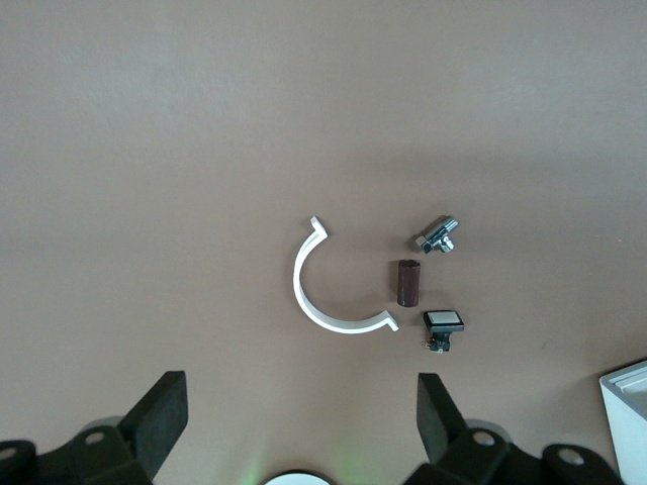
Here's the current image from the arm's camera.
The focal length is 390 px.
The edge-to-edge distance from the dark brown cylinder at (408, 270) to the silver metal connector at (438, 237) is 1.7 centimetres.
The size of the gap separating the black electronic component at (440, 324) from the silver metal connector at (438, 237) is 9.4 centimetres.
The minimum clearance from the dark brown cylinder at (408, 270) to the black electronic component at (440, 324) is 3.3 centimetres.
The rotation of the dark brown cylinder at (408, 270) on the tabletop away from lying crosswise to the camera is 90°.
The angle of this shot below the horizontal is 72°.
